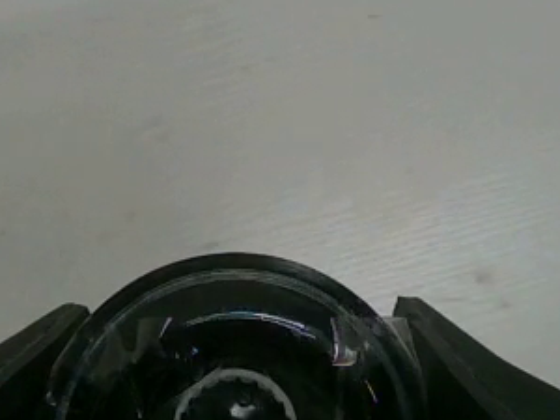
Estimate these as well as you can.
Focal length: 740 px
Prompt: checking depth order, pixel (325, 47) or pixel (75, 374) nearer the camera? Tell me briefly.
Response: I'd say pixel (75, 374).

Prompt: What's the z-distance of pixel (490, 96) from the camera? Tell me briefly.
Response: Estimated at 31.5 centimeters.

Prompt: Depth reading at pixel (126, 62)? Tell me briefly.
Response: Depth: 31.9 centimeters.

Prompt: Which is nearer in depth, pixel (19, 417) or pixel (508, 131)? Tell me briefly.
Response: Closer: pixel (19, 417)

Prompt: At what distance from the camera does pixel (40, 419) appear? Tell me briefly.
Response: Maybe 10.9 centimeters.

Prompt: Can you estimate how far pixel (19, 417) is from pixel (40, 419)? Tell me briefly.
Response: roughly 0.6 centimeters

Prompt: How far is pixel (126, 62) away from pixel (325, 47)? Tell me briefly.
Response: About 8.7 centimeters.

